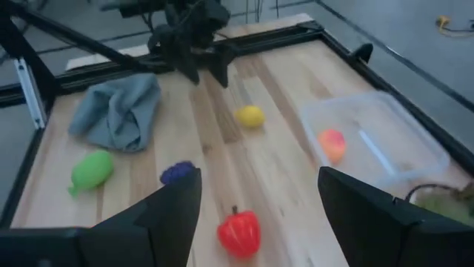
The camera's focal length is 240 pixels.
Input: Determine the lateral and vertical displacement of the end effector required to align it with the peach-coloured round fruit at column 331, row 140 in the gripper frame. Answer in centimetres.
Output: Right: 14.4 centimetres / down: 9.3 centimetres.
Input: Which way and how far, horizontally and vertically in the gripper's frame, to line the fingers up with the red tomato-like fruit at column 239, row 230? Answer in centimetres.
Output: Left: 0.8 centimetres / down: 16.1 centimetres.
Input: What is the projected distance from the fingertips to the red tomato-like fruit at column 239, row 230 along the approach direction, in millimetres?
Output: 144 millimetres.
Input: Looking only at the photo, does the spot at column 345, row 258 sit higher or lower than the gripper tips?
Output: Lower.
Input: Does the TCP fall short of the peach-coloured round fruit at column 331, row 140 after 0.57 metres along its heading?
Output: No.
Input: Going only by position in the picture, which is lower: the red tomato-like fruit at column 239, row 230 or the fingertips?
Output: The red tomato-like fruit at column 239, row 230.
